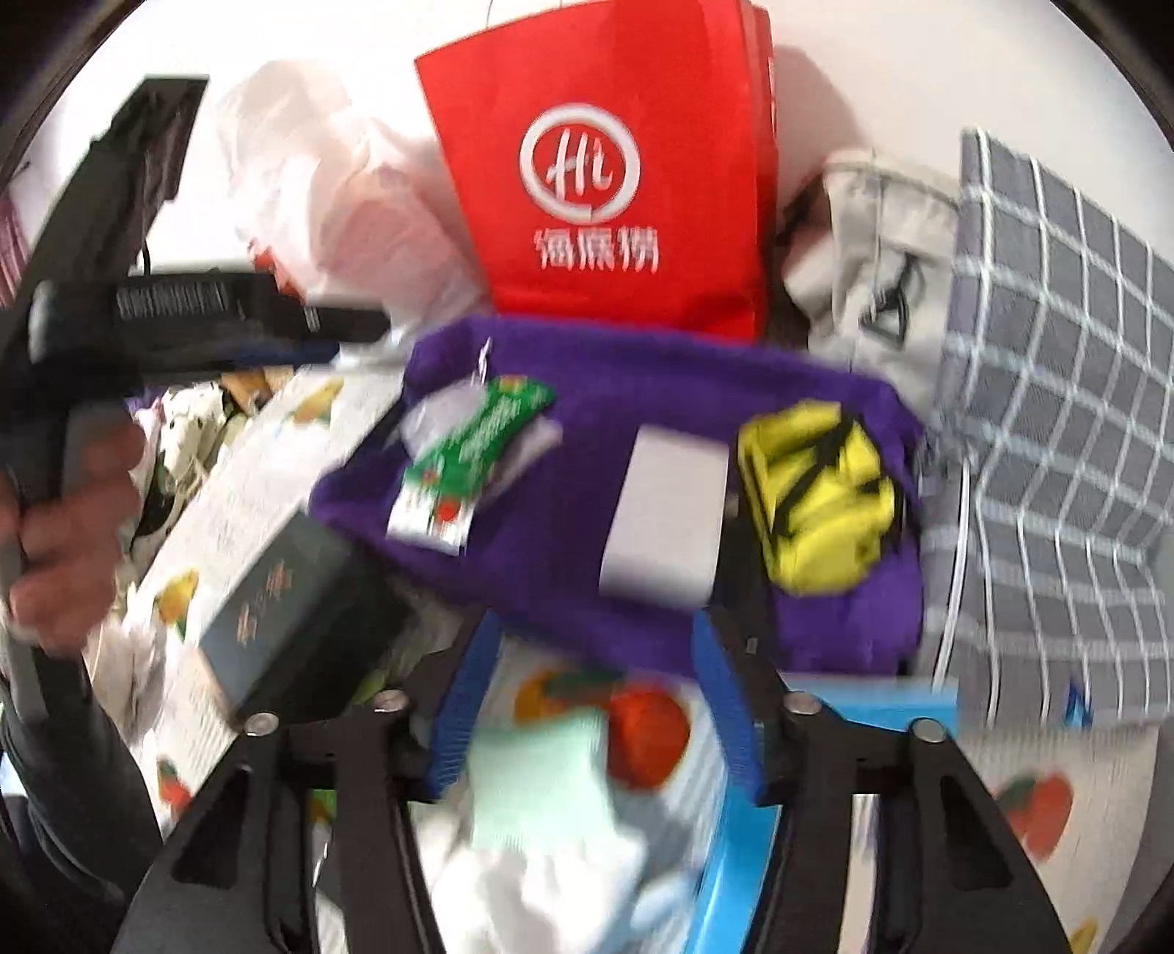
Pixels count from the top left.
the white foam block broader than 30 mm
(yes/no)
Yes.

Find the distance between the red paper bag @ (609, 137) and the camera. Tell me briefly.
211 mm from the camera.

